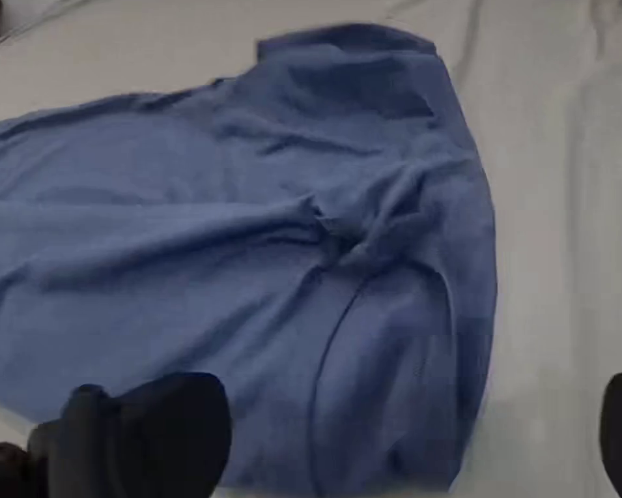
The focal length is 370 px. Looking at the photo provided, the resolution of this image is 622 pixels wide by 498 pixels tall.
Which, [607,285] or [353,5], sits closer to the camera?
[607,285]

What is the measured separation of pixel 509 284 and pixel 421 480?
4.08 inches

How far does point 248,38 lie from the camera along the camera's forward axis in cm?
37.1

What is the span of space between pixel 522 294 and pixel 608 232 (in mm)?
78

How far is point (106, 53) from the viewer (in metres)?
0.428

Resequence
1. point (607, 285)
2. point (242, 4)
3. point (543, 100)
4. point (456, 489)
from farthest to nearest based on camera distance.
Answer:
point (242, 4), point (543, 100), point (607, 285), point (456, 489)

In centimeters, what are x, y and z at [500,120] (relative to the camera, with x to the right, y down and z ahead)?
(13.7, -9.5, 23.6)

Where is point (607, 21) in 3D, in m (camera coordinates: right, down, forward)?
(0.410, -0.331, 0.339)

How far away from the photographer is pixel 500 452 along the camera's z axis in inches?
4.95

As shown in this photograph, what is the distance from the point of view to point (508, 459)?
124 mm

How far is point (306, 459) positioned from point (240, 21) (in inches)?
18.10

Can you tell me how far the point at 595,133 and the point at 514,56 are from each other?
0.423 feet

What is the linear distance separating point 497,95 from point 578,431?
25.2cm

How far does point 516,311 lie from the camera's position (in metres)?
0.157

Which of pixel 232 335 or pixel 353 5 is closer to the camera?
pixel 232 335

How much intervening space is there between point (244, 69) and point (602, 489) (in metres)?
0.402

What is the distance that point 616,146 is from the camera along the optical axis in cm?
20.5

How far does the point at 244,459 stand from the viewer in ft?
0.452

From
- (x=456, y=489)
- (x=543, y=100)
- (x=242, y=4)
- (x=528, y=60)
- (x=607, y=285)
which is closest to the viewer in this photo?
(x=456, y=489)

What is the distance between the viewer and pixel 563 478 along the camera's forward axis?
11.3cm

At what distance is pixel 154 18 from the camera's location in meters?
0.482

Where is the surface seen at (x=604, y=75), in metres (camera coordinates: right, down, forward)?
(0.289, -0.176, 0.260)

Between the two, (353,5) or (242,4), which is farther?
(242,4)
